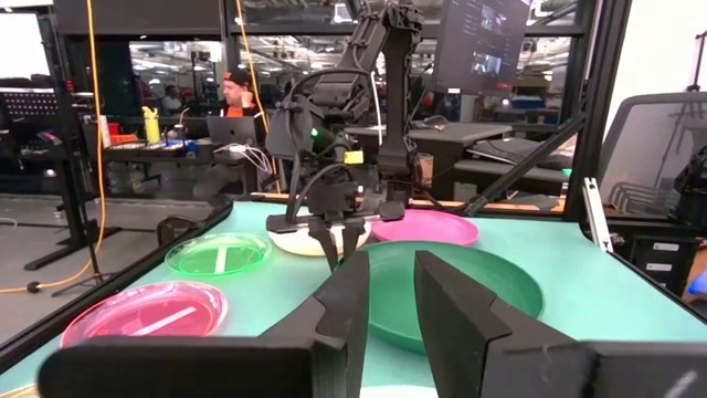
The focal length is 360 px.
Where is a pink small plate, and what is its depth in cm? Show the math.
Pixel: (428, 226)
Endpoints: (374, 223), (478, 230)
Size in pixels = √((478 − 374)² + (230 − 223)²) = 104 px
True size ≈ 19.0 cm
Distance from the camera = focal length × true size / size in pixels = 360 × 19.0 / 104 = 65.8 cm
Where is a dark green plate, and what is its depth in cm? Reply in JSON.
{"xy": [391, 300], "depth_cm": 44.5}
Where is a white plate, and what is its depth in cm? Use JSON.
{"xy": [298, 243], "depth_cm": 60.5}
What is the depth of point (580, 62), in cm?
313.8
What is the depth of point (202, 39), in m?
3.30
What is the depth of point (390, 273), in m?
0.51
